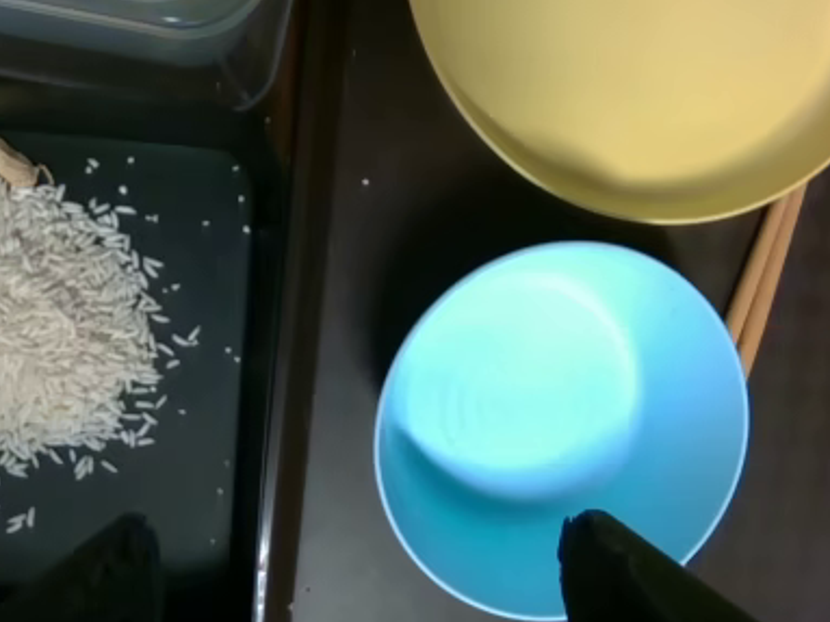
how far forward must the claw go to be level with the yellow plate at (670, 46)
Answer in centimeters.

19.3 centimeters

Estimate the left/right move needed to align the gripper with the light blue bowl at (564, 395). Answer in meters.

right by 0.077 meters

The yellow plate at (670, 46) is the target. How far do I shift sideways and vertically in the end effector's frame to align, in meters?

right by 0.112 meters, up by 0.044 meters

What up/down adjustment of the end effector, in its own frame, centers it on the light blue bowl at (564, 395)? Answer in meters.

down by 0.074 meters

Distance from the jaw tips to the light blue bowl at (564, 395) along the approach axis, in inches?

5.8 inches

